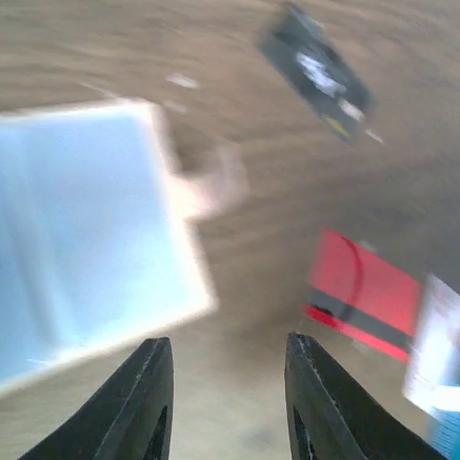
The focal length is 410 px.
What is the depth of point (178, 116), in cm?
21.1
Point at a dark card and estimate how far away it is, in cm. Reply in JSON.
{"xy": [316, 60], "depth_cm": 26.9}
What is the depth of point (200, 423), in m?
0.185
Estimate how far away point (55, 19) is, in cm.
18.9
